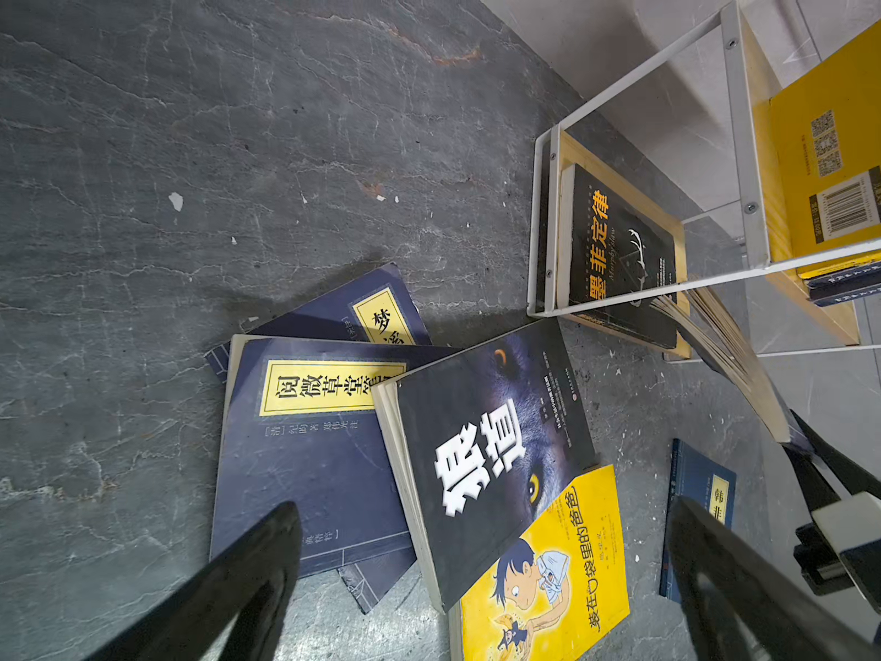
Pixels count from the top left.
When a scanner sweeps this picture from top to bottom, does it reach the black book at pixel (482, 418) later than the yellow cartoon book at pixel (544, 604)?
no

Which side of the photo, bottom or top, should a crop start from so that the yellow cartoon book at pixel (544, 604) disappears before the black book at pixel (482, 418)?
bottom

